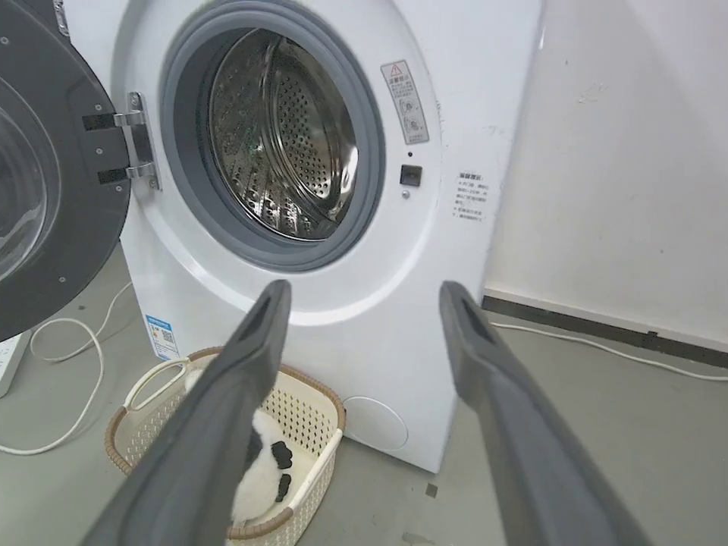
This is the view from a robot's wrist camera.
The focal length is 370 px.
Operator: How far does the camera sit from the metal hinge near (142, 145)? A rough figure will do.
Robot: It's roughly 53 centimeters from the lens.
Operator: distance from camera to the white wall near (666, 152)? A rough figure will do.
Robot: About 72 centimeters from the camera.
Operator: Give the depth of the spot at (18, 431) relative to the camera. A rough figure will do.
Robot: Roughly 63 centimeters.
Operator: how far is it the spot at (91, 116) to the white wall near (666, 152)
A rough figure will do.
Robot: Approximately 98 centimeters.
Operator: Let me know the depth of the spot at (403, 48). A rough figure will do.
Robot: It's about 35 centimeters away.
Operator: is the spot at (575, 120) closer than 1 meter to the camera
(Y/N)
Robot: Y
